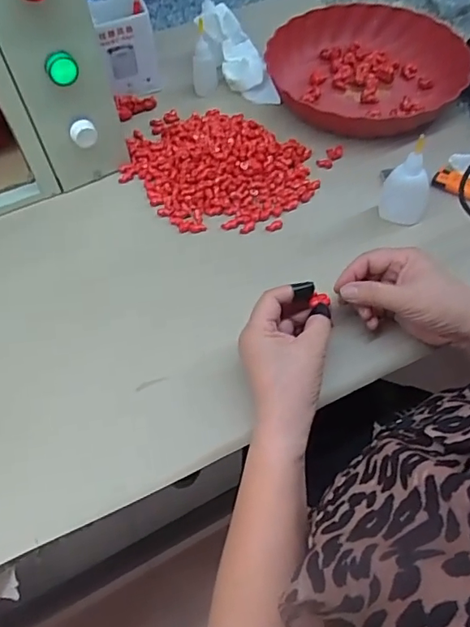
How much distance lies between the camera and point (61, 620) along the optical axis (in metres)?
0.98

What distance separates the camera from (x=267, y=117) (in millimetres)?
667

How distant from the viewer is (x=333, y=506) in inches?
12.56

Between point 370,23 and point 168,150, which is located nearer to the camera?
point 168,150

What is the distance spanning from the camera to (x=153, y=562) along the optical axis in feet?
3.40

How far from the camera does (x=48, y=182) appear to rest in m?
0.58

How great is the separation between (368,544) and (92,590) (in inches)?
36.70

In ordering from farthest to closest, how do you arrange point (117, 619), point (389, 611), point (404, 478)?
point (117, 619) > point (404, 478) > point (389, 611)

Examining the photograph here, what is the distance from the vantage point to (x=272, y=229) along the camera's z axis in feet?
1.81

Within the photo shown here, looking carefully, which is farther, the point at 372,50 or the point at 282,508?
the point at 372,50

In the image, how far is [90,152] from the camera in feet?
1.89

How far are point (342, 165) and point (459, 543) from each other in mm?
477

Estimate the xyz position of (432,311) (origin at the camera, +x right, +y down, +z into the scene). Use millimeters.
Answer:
(161, -2, 425)

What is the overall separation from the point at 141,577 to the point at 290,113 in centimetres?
89.7

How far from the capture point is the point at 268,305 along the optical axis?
0.42 metres

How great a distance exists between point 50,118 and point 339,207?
0.32 m

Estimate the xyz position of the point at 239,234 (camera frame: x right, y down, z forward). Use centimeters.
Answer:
(0.4, -8.4, 55.2)

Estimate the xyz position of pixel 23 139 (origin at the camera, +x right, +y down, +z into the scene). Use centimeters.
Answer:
(-21.8, -17.9, 53.4)

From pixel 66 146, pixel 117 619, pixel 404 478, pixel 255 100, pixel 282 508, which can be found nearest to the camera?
pixel 404 478

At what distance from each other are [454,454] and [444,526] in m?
0.07

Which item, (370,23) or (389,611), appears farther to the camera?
(370,23)

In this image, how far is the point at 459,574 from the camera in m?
0.19

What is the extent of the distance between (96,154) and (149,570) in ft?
2.70
